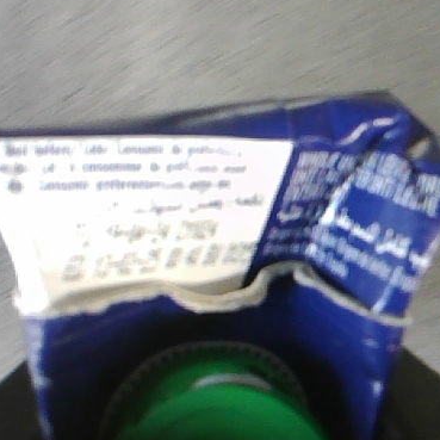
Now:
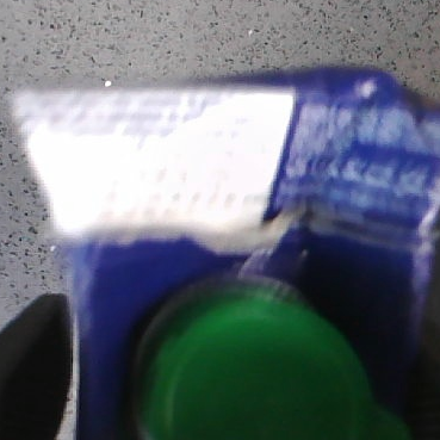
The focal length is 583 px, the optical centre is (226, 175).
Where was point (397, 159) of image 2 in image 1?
moved
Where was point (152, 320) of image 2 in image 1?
on the gripper
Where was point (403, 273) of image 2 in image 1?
on the gripper
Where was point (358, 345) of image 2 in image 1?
on the gripper
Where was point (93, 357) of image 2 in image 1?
on the gripper
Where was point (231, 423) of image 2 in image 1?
out of view
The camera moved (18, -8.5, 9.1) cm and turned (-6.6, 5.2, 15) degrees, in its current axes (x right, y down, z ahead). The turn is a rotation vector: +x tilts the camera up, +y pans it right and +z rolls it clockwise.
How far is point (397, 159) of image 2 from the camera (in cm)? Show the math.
Match in image 1: it moved, so can't triangulate
Depth by eye: about 9.8 cm
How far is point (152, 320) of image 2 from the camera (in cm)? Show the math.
Match in image 1: it moves with the camera, so can't triangulate
Depth by eye: about 9.2 cm
